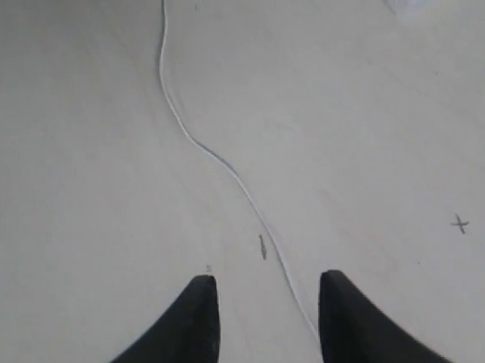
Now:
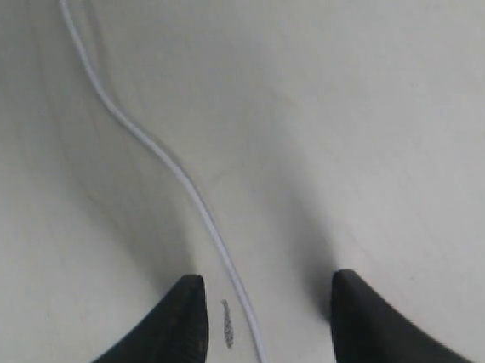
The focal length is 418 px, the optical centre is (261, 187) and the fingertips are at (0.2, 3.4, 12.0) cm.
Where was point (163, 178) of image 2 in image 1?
[223, 176]
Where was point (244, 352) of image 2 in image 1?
[273, 261]
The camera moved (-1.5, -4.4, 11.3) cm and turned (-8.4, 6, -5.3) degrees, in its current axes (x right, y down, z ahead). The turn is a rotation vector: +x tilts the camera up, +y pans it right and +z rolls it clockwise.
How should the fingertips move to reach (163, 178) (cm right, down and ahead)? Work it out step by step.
Same point in image 1: (223, 176)
Lens distortion: small
Corrected for the turn = (223, 176) rotated by (8.4, -6, 5.3) degrees = (181, 108)
Parallax in y = 108 - 178 = -70 px
Pixels from centre = 108 - 187 = -79 px
Depth = (focal length * move down - pixels from centre * move ahead) / parallax = (418 * (-4.4) - (-79) * 11.3) / (-70) = (-1839.2 - (-892.7)) / (-70) = -946.5 / (-70) = 13.5 cm
Right of the camera = (x - centre x) * depth / focal length = (163 - 261) * 13.5 / 418 = -3.2 cm
Down from the camera = (y - centre y) * depth / focal length = (178 - 187) * 13.5 / 418 = -0.3 cm
From the fingertips = (right, down, depth) - fingertips = (-3.2, -0.3, 13.5) - (0.2, 3.4, 12.0) = (-3.4, -3.7, 1.5) cm
Between the fingers? no
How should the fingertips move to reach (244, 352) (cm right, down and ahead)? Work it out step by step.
Same point in image 1: (273, 261)
Lens distortion: small
Corrected for the turn = (273, 261) rotated by (8.4, -6, 5.3) degrees = (225, 198)
Parallax in y = 198 - 352 = -154 px
Pixels from centre = 198 - 187 = 11 px
Depth = (focal length * move down - pixels from centre * move ahead) / parallax = (418 * (-4.4) - 11 * 11.3) / (-154) = (-1839.2 - 124.3) / (-154) = -1963.5 / (-154) = 12.8 cm
Right of the camera = (x - centre x) * depth / focal length = (244 - 261) * 12.8 / 418 = -0.5 cm
Down from the camera = (y - centre y) * depth / focal length = (352 - 187) * 12.8 / 418 = 5.1 cm
From the fingertips = (right, down, depth) - fingertips = (-0.5, 5.1, 12.8) - (0.2, 3.4, 12.0) = (-0.7, 1.7, 0.8) cm
Between the fingers? maybe
